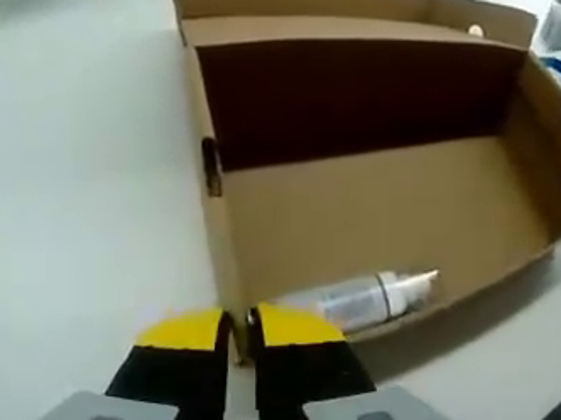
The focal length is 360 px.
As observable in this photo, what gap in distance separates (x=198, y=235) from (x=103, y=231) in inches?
2.39

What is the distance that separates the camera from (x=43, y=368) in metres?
0.160

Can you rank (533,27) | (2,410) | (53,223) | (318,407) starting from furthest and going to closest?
(533,27) → (53,223) → (2,410) → (318,407)

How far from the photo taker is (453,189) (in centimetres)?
26.2

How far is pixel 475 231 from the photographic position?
0.247 metres

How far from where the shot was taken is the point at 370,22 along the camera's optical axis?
0.329 m

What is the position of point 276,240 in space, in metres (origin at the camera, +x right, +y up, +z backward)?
(-0.002, -0.019, -0.221)

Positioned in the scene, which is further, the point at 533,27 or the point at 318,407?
the point at 533,27

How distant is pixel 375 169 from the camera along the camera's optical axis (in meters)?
0.258

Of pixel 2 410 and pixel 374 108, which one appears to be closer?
pixel 2 410

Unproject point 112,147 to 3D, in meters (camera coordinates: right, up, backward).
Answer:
(-0.120, 0.042, -0.233)

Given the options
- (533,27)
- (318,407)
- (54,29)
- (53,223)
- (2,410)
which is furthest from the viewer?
(54,29)

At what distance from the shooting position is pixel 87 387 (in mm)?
162

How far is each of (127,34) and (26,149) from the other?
0.506ft

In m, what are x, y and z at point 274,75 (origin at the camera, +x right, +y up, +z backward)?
(-0.003, 0.079, -0.199)

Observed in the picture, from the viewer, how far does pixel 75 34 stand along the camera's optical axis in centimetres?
28.3

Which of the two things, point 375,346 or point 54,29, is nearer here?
point 375,346

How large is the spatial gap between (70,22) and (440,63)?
0.360 m

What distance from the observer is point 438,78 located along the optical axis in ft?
0.787

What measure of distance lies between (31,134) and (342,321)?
0.257 m

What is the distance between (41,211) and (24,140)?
70 mm

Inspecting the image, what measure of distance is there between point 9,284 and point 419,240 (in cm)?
27.4

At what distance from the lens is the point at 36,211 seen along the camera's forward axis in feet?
0.657
